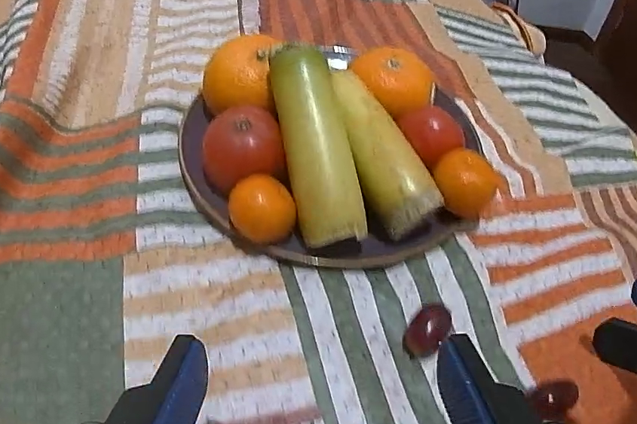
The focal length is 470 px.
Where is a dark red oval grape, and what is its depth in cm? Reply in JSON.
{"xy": [430, 325], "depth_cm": 20.9}
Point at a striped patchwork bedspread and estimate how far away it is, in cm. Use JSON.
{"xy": [3, 257], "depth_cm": 21.2}
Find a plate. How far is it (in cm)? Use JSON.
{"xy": [375, 251], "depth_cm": 24.1}
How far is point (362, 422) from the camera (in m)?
0.19
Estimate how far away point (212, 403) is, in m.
0.18
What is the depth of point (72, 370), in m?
0.18
